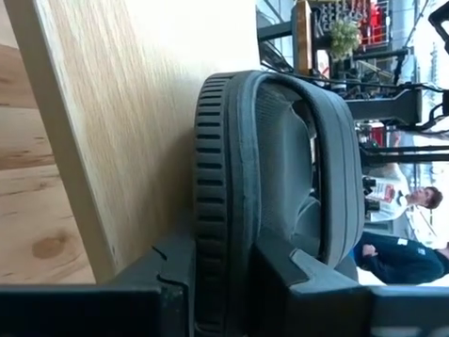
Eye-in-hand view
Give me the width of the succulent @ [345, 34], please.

0.145 metres.

